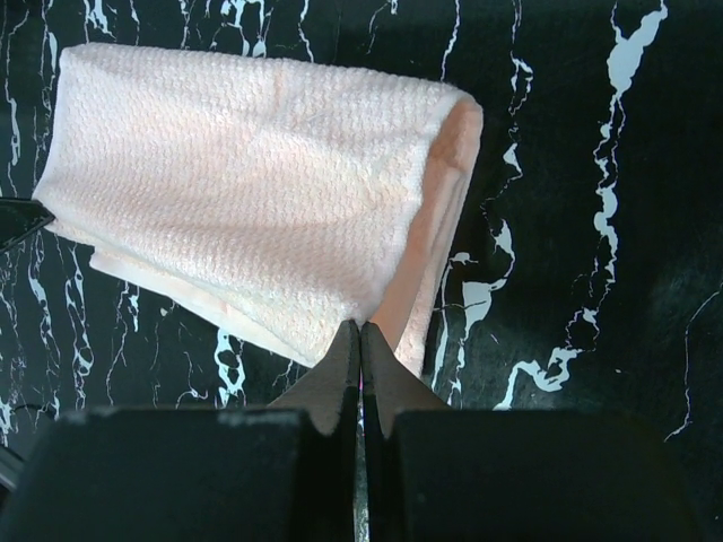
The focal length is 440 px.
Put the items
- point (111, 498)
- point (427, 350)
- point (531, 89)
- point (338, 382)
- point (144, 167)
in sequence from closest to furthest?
point (111, 498) → point (338, 382) → point (531, 89) → point (427, 350) → point (144, 167)

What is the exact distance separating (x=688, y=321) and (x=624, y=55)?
10.0cm

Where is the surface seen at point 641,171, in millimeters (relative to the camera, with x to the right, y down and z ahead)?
(102, -39, 162)

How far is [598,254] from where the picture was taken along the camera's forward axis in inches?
6.76

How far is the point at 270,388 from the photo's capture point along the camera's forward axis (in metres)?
0.260

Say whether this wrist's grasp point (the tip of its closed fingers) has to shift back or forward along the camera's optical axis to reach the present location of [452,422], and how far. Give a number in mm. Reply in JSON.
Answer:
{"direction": "back", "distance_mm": 116}

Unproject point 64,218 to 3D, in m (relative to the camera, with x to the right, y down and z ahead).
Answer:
(-0.180, -0.034, 0.262)

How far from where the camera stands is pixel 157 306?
0.979ft

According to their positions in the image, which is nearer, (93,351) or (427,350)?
(427,350)

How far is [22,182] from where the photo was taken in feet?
1.179

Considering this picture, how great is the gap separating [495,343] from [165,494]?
7.08 inches

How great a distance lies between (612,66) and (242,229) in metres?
0.161

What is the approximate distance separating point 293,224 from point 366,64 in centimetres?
8.5

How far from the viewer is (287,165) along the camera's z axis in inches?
7.61

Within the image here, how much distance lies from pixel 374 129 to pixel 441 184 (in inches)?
1.34

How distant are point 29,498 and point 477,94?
0.193 meters

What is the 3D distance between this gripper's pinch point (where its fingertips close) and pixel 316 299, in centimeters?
2.6

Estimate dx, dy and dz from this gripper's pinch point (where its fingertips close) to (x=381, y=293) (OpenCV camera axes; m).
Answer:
(0.007, -0.013, 0.011)

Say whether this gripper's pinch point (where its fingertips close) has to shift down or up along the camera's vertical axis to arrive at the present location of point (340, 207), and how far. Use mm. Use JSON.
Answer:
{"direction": "up", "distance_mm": 47}

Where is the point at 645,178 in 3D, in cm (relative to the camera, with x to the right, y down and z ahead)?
(10.3, -3.6, 16.1)

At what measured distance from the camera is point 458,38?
7.33 inches

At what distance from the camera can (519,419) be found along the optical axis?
0.111ft

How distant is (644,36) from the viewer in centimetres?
15.6

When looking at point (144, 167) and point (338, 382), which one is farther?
point (144, 167)

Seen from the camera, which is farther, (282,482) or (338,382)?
(338,382)

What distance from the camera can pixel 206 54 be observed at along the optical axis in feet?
0.722

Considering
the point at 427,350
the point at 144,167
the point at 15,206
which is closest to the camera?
the point at 427,350
